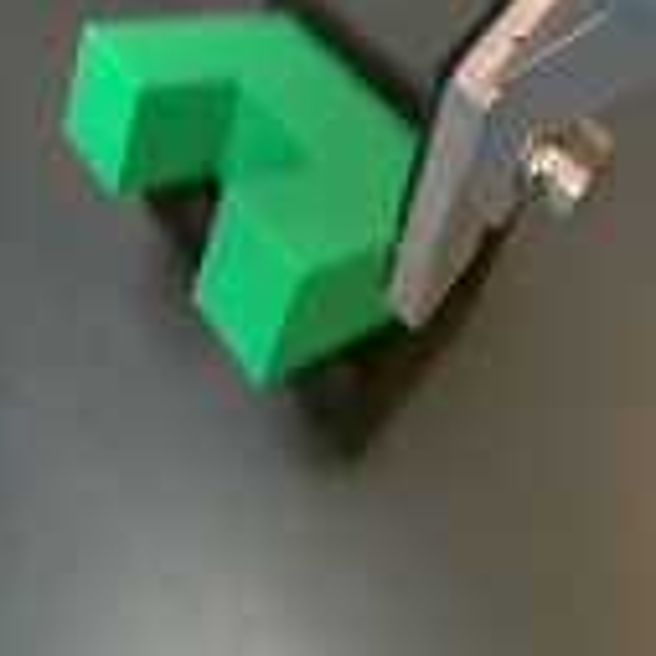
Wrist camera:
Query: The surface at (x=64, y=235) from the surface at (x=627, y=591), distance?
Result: About 0.229 m.
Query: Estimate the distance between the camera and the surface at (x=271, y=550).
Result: About 0.281 m.
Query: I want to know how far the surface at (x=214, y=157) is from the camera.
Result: About 0.280 m.
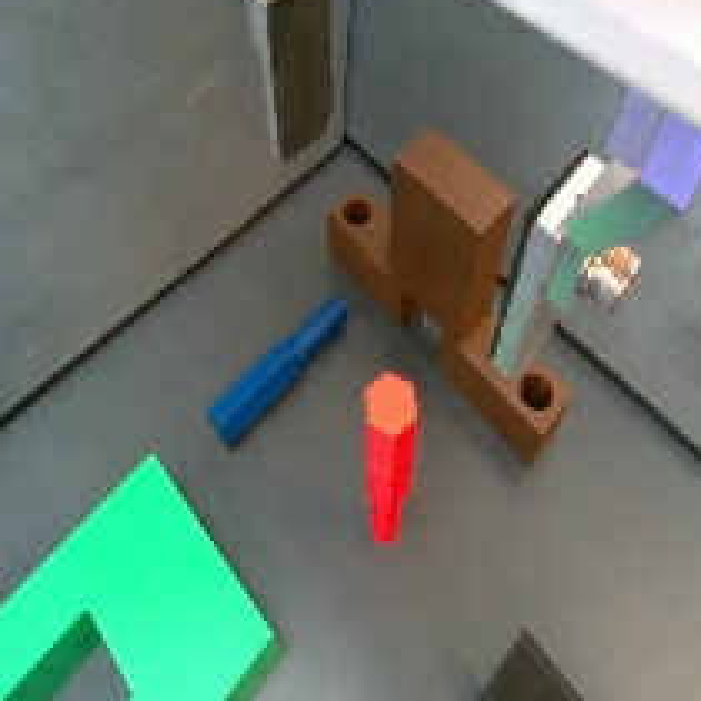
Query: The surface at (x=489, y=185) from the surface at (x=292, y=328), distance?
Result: About 0.151 m.
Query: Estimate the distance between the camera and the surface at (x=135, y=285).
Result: About 0.352 m.
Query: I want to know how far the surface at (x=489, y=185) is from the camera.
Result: About 0.264 m.
